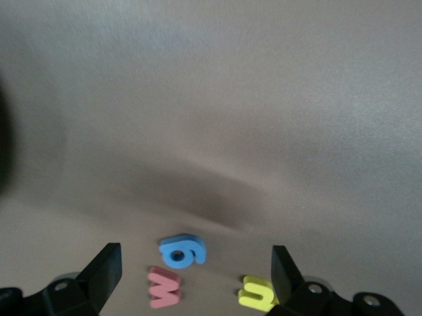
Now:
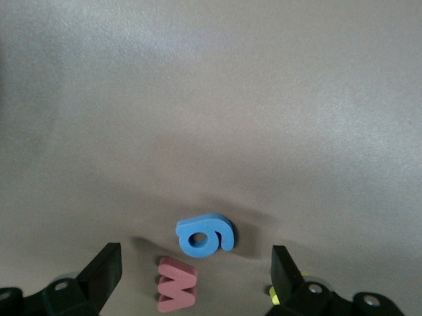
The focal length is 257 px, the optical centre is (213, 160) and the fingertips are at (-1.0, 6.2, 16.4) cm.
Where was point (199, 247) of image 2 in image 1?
[178, 261]
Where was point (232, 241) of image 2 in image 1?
[204, 257]
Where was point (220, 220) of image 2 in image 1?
[193, 241]
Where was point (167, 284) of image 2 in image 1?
[156, 287]
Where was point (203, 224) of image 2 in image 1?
[180, 244]
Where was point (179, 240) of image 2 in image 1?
[162, 256]
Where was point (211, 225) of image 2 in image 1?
[186, 245]
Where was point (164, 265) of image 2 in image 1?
[153, 274]
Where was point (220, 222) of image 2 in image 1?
[193, 242]
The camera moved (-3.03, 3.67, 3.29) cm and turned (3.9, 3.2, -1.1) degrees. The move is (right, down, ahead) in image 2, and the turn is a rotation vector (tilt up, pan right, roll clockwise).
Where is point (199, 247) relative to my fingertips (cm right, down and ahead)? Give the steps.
Same point in image 1: (178, 261)
Lens distortion: small
Corrected for the turn = (178, 261) rotated by (-3.9, -3.2, 1.1) degrees = (160, 282)
Shift in x = 160 - 199 = -39 px
Pixels from centre = 160 - 213 = -53 px
Depth = (focal length × move right - pixels from centre × move ahead) / shift = (257 × (-3.03) - (-53) × 3.29) / (-39) = (-778.71 - (-174.37)) / (-39) = -604.34 / (-39) = 15.5 cm
Right of the camera = (x - centre x) × depth / focal length = (199 - 213) × 15.5 / 257 = -0.8 cm
Down from the camera = (y - centre y) × depth / focal length = (247 - 160) × 15.5 / 257 = 5.2 cm
From the fingertips = (right, down, depth) - fingertips = (-0.8, 5.2, 15.5) - (-1.0, 6.2, 16.4) = (0.2, -1.0, -0.9) cm
Would closing now pinch that exact spot? maybe
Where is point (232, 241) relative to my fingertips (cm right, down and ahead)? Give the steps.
Same point in image 1: (204, 257)
Lens distortion: small
Corrected for the turn = (204, 257) rotated by (-3.9, -3.2, 1.1) degrees = (187, 278)
Shift in x = 187 - 232 = -45 px
Pixels from centre = 187 - 213 = -26 px
Depth = (focal length × move right - pixels from centre × move ahead) / shift = (257 × (-3.03) - (-26) × 3.29) / (-45) = (-778.71 - (-85.54)) / (-45) = -693.17 / (-45) = 15.4 cm
Right of the camera = (x - centre x) × depth / focal length = (232 - 213) × 15.4 / 257 = 1.1 cm
Down from the camera = (y - centre y) × depth / focal length = (241 - 160) × 15.4 / 257 = 4.9 cm
From the fingertips = (right, down, depth) - fingertips = (1.1, 4.9, 15.4) - (-1.0, 6.2, 16.4) = (2.1, -1.3, -1.0) cm
Would closing now pinch that exact spot? maybe
